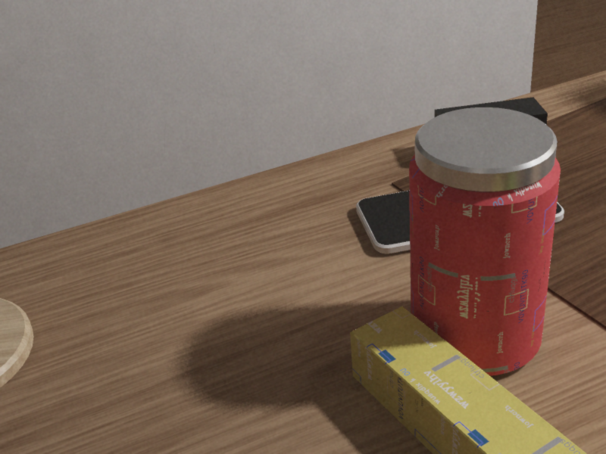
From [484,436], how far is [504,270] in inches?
3.74

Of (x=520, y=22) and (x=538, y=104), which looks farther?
(x=520, y=22)

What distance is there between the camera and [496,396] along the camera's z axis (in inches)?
17.29

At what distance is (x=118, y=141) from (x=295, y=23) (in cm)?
28.5

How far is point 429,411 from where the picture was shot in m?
0.442

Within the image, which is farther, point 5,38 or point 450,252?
point 5,38

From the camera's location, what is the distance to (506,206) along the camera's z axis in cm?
43.0

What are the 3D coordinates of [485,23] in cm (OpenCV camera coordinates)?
(27.6, -30.7, 120.3)

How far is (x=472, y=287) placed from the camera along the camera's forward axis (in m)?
0.462

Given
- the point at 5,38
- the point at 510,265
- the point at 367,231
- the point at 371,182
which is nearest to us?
the point at 510,265

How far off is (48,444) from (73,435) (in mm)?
15

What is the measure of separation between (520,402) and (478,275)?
0.074m

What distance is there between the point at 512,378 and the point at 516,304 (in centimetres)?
6.0

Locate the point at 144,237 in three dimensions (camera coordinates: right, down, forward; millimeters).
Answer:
(-134, 9, 674)

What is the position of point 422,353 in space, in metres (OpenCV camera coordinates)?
(0.071, 0.075, 0.472)

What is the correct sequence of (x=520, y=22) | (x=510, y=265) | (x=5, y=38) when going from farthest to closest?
(x=520, y=22) → (x=5, y=38) → (x=510, y=265)

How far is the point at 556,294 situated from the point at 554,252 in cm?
5.0

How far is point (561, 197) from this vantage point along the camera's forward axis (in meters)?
0.667

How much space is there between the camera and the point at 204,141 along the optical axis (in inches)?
43.28

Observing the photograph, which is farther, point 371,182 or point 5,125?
point 5,125

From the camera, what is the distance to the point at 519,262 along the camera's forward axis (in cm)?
45.3

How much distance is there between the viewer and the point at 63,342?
1.868 ft

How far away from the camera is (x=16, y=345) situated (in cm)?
54.9
